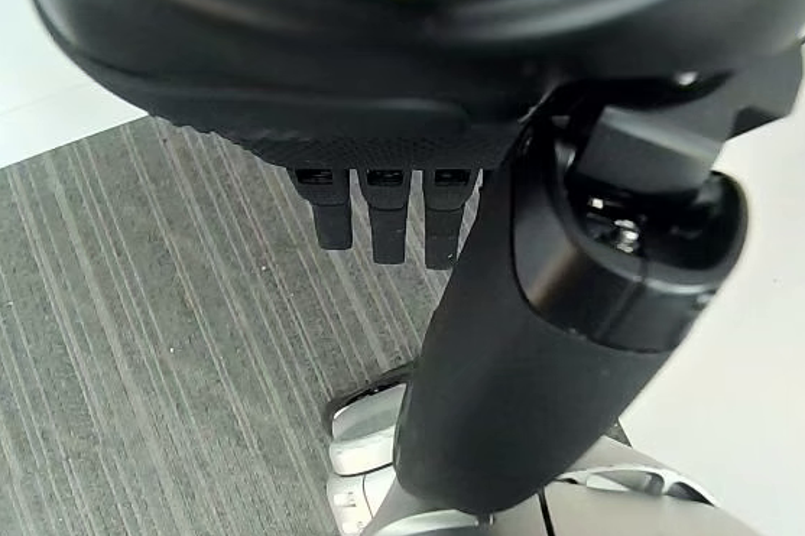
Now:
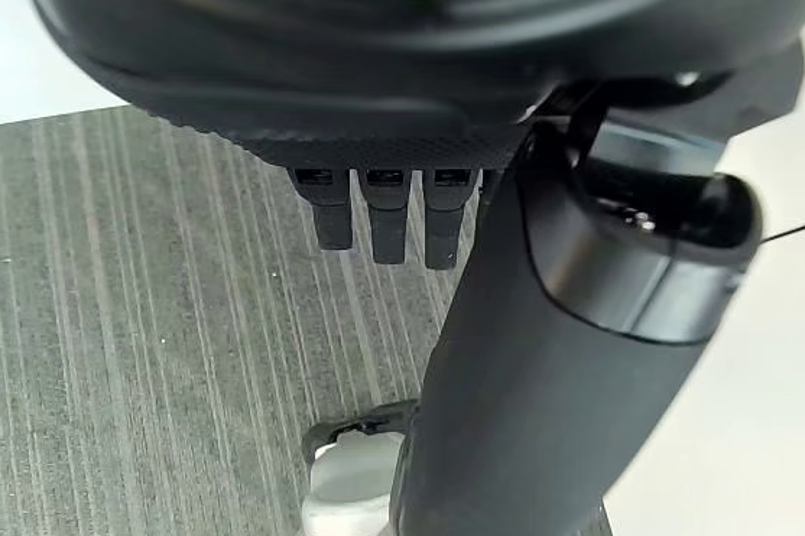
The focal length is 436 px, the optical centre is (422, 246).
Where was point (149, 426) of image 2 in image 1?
[175, 432]
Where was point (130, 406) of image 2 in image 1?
[154, 416]
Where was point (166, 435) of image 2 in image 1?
[193, 436]
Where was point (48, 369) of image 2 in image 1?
[69, 397]
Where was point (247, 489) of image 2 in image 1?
[279, 470]
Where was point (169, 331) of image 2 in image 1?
[176, 340]
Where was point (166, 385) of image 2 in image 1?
[183, 390]
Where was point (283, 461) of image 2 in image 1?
[308, 439]
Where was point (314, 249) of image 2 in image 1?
[298, 238]
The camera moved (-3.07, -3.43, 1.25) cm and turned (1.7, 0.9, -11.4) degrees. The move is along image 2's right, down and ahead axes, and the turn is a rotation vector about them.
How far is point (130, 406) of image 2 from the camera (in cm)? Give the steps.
Match in image 1: (154, 416)
Lens distortion: small
With the camera's turn undone = (154, 416) rotated by (-1.7, -0.9, 11.4) degrees = (111, 374)
Shift in y = 374 − 406 = -32 px
Pixels from centre = 374 − 246 = 128 px
Depth = (focal length × move down − pixels from centre × move ahead) / shift = (436 × (-3.43) − 128 × 1.25) / (-32) = (-1495.48 − 160) / (-32) = -1655.48 / (-32) = 51.7 cm
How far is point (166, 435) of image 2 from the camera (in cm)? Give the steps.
Match in image 1: (193, 436)
Lens distortion: small
With the camera's turn undone = (193, 436) rotated by (-1.7, -0.9, 11.4) degrees = (146, 402)
Shift in y = 402 − 435 = -33 px
Pixels from centre = 402 − 246 = 156 px
Depth = (focal length × move down − pixels from centre × move ahead) / shift = (436 × (-3.43) − 156 × 1.25) / (-33) = (-1495.48 − 195) / (-33) = -1690.48 / (-33) = 51.2 cm
